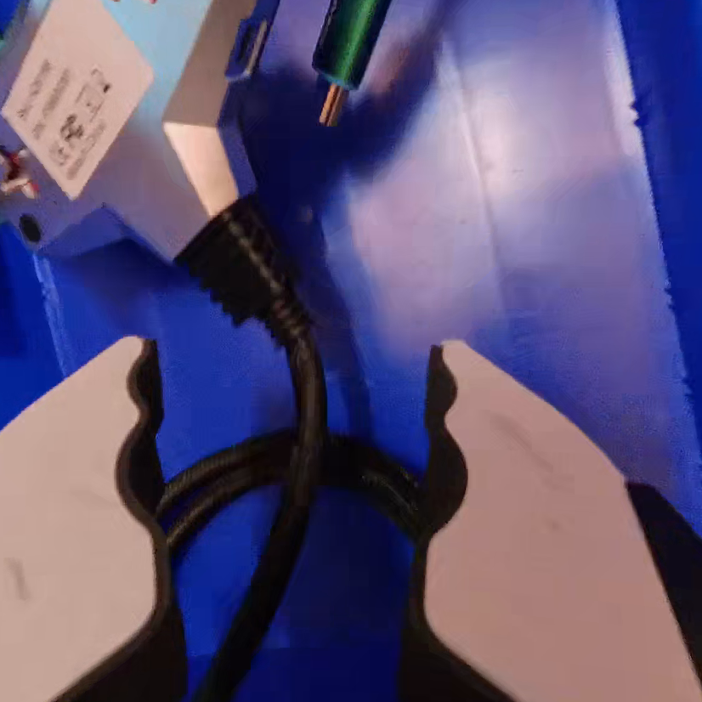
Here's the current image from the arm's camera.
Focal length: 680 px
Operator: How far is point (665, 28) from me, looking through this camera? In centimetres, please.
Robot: 15.7 cm
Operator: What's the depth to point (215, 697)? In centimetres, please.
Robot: 13.0 cm
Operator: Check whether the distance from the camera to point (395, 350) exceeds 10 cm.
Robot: yes
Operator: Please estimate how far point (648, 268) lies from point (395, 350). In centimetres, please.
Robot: 6.8 cm
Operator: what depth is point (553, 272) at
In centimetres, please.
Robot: 18.9 cm
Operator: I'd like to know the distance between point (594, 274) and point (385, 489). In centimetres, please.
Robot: 7.9 cm
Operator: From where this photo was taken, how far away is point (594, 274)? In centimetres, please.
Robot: 18.7 cm
